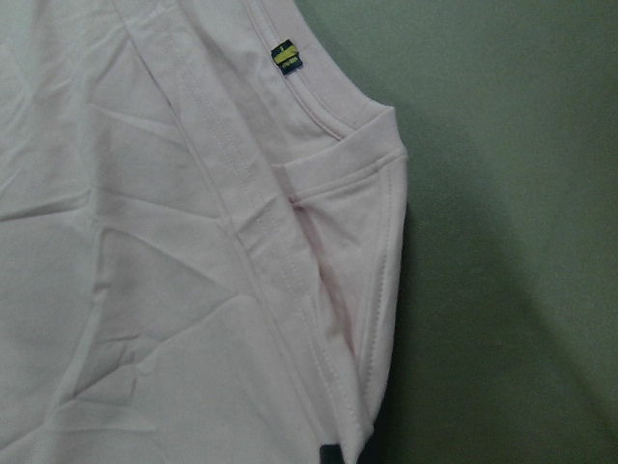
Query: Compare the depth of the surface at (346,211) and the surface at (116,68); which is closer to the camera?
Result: The surface at (346,211).
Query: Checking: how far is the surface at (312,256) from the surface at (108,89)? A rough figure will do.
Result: 16 cm.
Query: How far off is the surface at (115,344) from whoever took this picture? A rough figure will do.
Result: 23 cm.
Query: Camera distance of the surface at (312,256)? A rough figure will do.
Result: 21 cm.
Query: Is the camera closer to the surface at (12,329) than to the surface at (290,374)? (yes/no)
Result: No.
